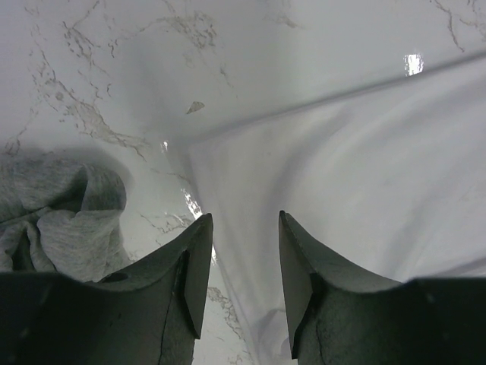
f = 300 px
> Is the cloth at (61,205) located on the left relative to the gripper in this image? Yes or no?
yes
> What's the remaining forward stroke to the cloth at (61,205), in inches?
The gripper's remaining advance to be level with the cloth at (61,205) is 1.0 in.
